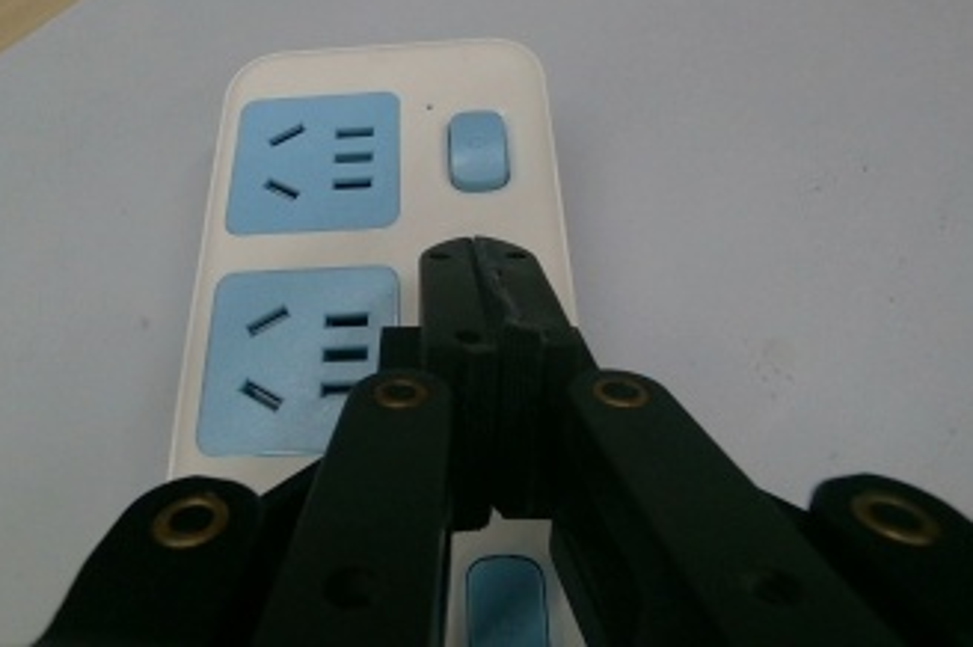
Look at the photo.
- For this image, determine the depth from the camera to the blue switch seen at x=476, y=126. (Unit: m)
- The camera is 0.130 meters from the blue switch seen at x=476, y=126.
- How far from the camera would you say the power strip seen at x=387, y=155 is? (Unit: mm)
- 130 millimeters.
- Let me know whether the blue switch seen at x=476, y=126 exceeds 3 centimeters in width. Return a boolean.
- False
